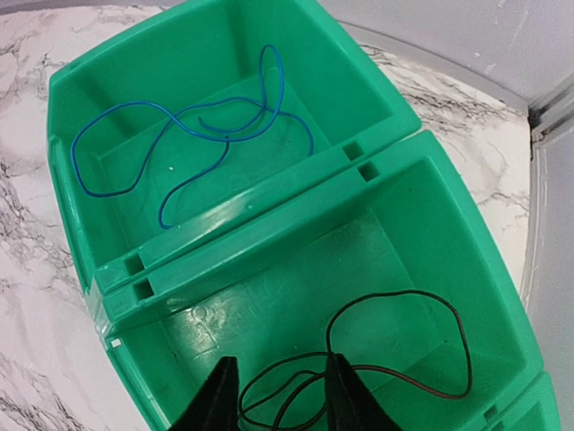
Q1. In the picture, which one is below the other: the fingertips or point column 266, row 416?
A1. point column 266, row 416

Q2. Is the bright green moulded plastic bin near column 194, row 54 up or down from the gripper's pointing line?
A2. up

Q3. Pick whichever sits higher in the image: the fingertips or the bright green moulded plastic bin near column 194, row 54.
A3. the bright green moulded plastic bin near column 194, row 54

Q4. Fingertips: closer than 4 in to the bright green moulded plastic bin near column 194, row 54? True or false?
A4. false

